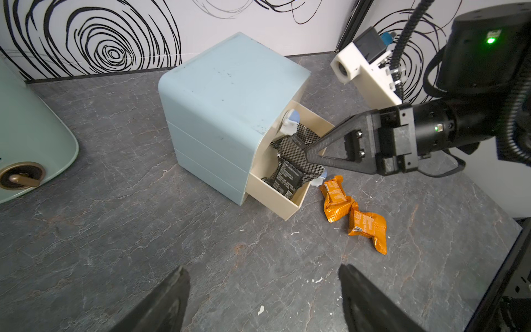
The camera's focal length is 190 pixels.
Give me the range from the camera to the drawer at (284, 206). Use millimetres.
Estimated at 240 mm.

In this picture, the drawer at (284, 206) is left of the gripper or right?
Going by the photo, right.

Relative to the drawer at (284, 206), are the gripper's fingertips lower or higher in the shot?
In the shot, the gripper's fingertips appear lower than the drawer at (284, 206).

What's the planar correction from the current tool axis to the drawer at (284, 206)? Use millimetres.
Go 28 mm to the right and 63 mm down.

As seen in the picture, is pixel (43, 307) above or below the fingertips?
Pixel (43, 307) appears below the fingertips in the picture.

